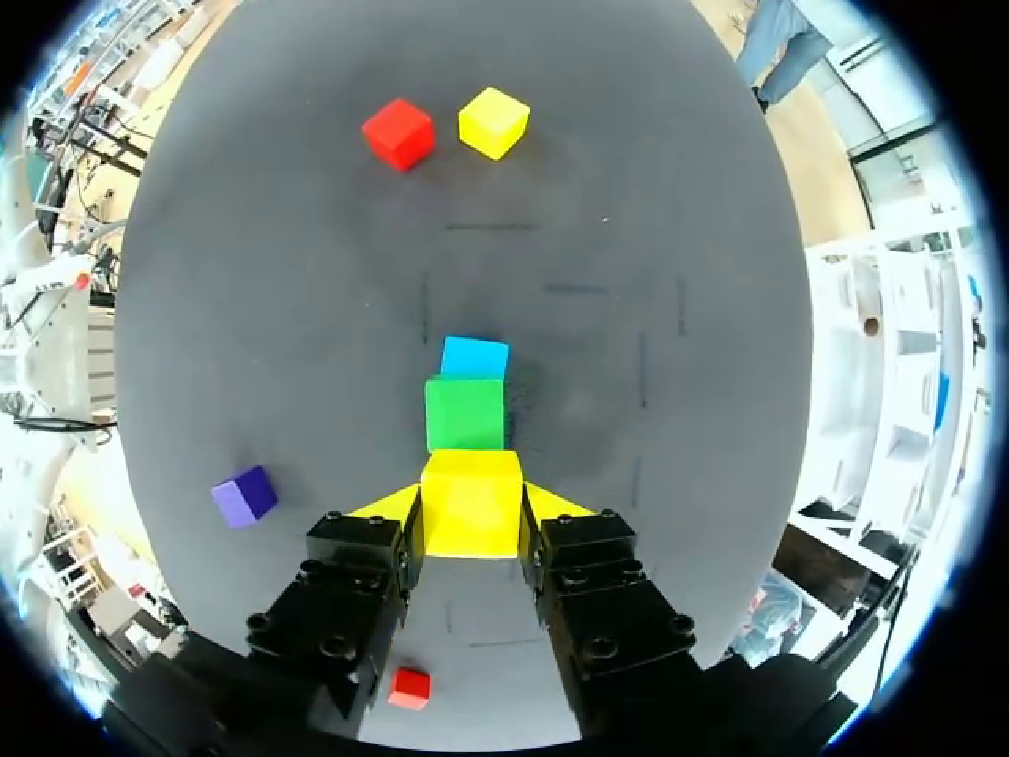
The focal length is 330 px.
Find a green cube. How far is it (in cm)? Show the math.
Pixel: (464, 409)
Edges: (426, 413), (505, 413)
Size in the image = 505 - 426 = 79 px
Physical size ≈ 3.0 cm
Depth = focal length * physical size / size in the image = 330 * 3.0 / 79 = 12.5 cm
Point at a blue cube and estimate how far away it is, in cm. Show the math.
Pixel: (467, 358)
Edges: (443, 355), (506, 363)
Size in the image = sqrt((506 - 443)^2 + (363 - 355)^2) = 64 px
Physical size ≈ 2.9 cm
Depth = focal length * physical size / size in the image = 330 * 2.9 / 64 = 15.0 cm
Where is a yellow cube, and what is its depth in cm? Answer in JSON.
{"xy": [492, 122], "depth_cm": 14.8}
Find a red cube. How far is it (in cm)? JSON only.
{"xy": [401, 130], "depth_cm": 14.6}
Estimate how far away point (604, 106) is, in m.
0.18
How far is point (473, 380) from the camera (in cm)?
12.6
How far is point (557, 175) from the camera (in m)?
0.18
